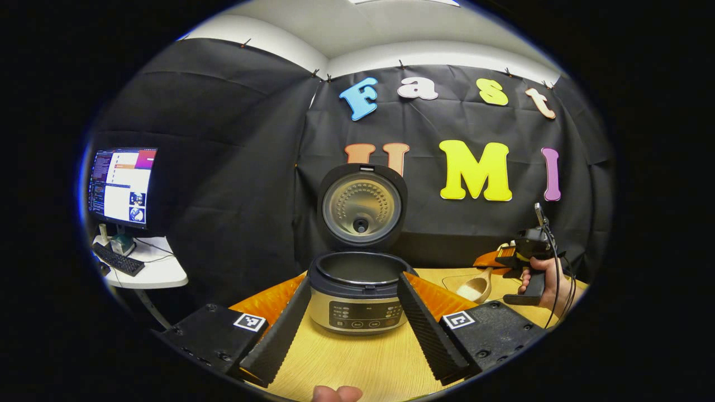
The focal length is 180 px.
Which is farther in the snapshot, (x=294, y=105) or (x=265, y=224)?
(x=294, y=105)

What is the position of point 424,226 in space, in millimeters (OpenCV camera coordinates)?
(285, 111, 699)

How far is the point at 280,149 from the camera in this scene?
0.848 metres

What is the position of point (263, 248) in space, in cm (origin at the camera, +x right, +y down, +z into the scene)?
(-46.2, 25.7, 76.5)

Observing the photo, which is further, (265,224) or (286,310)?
(265,224)

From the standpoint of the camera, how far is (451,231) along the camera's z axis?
653 mm

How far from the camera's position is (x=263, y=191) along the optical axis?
781 mm

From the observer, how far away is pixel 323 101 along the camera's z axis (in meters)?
0.995

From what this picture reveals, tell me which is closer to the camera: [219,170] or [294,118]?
[219,170]

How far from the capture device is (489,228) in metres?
0.585

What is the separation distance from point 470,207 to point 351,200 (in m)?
0.529

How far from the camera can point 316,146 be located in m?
0.914

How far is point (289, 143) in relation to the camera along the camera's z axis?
0.890 m

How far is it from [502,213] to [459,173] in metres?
0.278

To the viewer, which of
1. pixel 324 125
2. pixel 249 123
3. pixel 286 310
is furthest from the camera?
pixel 324 125

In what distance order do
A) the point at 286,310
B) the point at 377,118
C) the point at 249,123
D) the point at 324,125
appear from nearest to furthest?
the point at 286,310
the point at 249,123
the point at 377,118
the point at 324,125

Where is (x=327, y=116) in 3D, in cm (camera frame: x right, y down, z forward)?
(-17.9, -61.1, 96.7)

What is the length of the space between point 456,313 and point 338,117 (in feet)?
3.655

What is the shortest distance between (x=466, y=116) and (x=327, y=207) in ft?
2.631

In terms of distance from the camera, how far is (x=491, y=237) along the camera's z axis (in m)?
0.580

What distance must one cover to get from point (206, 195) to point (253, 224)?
0.932ft

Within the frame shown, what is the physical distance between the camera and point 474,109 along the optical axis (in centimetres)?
61.2
